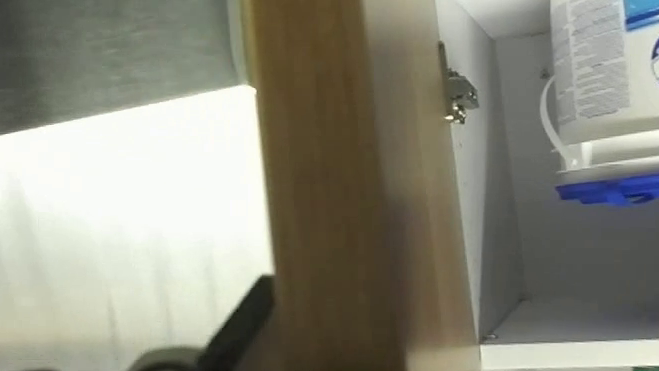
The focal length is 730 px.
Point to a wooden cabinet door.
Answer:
(337, 132)

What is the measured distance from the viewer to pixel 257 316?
0.130m

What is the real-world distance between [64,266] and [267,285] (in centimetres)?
35.8

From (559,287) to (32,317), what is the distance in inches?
20.01

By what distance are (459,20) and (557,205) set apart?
0.245m

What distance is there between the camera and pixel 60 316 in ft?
1.702

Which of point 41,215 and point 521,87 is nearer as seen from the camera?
point 41,215

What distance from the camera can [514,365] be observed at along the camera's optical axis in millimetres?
547

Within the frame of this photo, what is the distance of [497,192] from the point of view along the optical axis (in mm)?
690

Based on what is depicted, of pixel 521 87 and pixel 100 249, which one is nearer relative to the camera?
pixel 100 249

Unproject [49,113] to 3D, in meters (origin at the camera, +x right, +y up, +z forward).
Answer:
(-0.139, 0.036, 0.365)

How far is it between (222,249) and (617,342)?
291 mm

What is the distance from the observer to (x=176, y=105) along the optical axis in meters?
0.341

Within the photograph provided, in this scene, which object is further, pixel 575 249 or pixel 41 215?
pixel 575 249

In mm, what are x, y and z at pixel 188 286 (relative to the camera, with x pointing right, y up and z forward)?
(-87, -62, 450)

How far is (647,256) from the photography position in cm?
73.6

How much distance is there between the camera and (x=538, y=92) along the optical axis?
30.22 inches

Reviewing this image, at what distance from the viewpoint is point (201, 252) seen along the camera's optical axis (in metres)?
0.419
